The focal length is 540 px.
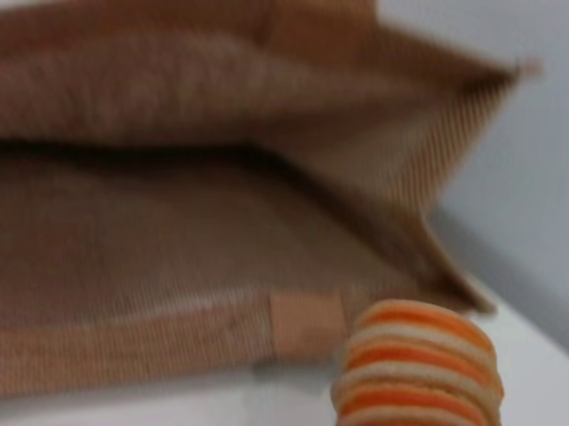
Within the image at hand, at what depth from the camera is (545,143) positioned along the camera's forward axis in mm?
358

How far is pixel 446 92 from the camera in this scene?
256 millimetres

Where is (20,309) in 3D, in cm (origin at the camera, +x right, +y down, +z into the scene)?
(-12.3, 4.4, 24.9)

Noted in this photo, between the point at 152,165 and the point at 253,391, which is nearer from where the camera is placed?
the point at 253,391

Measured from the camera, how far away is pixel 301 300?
0.284 metres

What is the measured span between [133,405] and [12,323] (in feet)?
0.217

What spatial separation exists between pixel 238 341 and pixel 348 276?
0.265 ft

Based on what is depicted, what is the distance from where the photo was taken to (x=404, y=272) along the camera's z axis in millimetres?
319

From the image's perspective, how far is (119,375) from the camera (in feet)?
0.774

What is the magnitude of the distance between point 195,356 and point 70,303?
6.6 centimetres

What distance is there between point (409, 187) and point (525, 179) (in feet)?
0.462

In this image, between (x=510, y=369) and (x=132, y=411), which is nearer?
(x=132, y=411)

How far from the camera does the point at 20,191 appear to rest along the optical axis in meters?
0.317

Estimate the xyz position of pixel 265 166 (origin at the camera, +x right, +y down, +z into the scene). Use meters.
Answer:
(-0.019, -0.037, 0.413)

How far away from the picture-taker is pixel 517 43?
35.8 cm

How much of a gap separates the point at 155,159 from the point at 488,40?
246 millimetres

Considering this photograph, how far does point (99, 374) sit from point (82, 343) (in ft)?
0.062

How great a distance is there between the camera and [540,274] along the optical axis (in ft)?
1.230

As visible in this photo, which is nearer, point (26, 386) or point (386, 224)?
point (26, 386)

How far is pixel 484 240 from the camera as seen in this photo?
403 mm

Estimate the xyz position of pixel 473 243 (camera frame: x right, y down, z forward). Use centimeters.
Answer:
(13.8, 2.2, 40.9)
